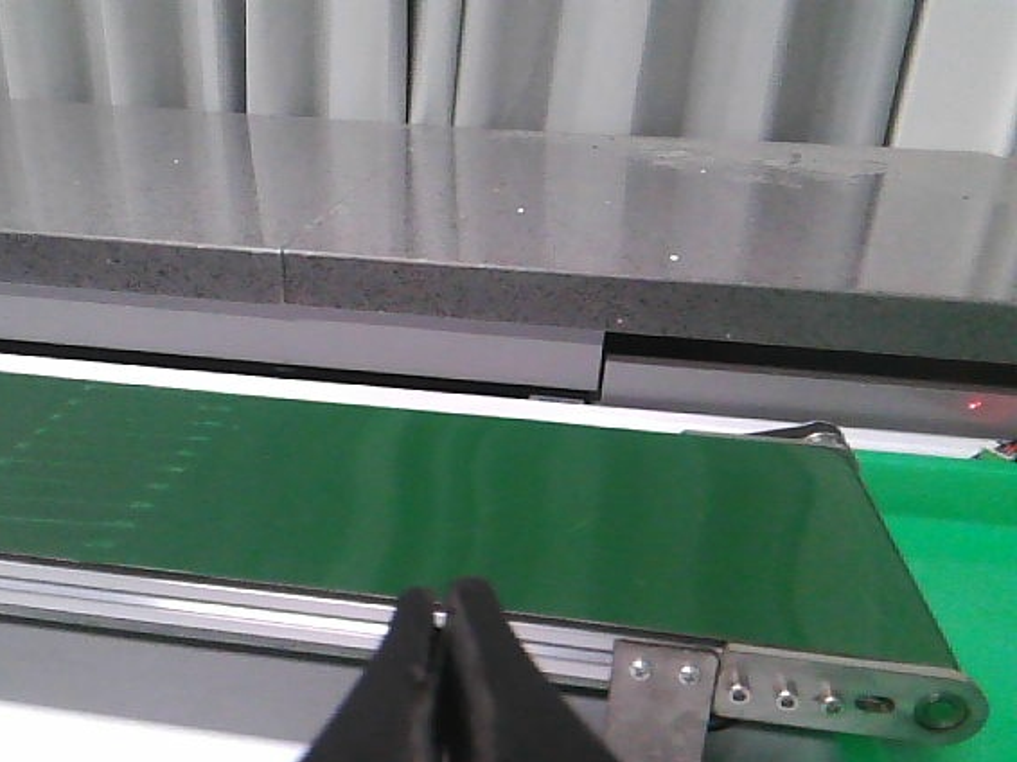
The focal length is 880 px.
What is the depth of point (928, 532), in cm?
47.2
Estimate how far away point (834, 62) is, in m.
1.08
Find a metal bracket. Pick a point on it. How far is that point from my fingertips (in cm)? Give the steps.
Where the fingertips would meet: pixel (459, 653), depth ≈ 11.7 cm
Metal bracket: pixel (663, 682), depth ≈ 29.5 cm
Forward = object depth - fingertip depth = 29.5 - 11.7 = 17.8 cm
Right of the fingertips ≈ 7.2 cm
Down from the fingertips ≈ 5.8 cm
Straight-line distance = √(forward² + right² + down²) = √(17.8² + 7.2² + 5.8²) = 20.1 cm
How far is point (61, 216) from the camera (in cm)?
66.1
